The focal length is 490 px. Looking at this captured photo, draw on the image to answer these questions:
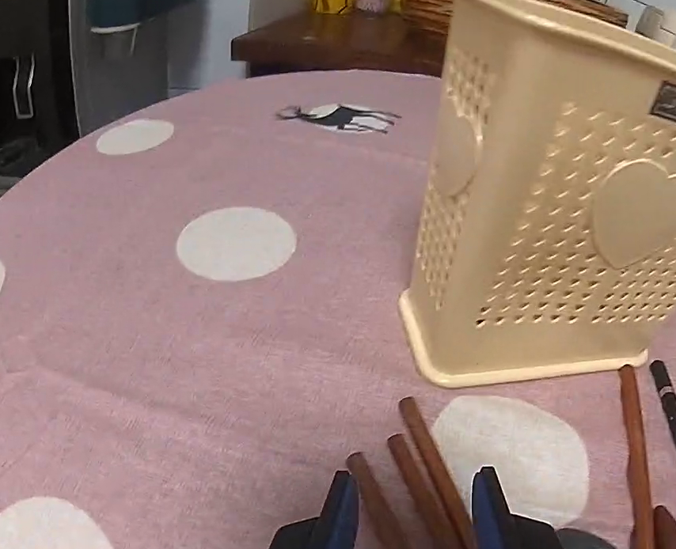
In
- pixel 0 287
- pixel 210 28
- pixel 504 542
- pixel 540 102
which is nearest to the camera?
pixel 504 542

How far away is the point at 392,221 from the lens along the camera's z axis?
0.30 metres

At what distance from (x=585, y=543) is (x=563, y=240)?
0.353 ft

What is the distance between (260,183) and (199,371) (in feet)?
0.53

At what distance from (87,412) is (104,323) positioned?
0.173 ft

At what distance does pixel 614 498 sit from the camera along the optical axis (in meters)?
0.16

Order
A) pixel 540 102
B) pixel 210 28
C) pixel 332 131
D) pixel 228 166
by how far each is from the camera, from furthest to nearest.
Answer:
pixel 210 28, pixel 332 131, pixel 228 166, pixel 540 102

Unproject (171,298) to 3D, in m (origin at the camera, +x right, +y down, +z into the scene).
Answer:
(-0.085, 0.010, 0.238)

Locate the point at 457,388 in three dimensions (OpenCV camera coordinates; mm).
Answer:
(52, 49, 203)

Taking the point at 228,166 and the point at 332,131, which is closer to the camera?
the point at 228,166

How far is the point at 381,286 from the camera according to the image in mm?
252

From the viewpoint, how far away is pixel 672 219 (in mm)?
150

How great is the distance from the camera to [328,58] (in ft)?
2.15

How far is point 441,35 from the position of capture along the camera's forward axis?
2.176 ft

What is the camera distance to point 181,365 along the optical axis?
20.5 cm

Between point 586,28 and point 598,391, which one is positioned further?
point 598,391

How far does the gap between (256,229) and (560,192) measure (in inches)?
7.29

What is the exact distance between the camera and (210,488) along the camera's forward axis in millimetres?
162

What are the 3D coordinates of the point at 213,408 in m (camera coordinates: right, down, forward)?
(-0.052, 0.053, 0.190)

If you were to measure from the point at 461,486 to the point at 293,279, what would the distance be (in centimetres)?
13.4

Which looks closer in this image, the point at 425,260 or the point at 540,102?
the point at 540,102

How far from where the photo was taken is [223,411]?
0.618 ft

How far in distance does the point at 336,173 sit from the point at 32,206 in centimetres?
22.7
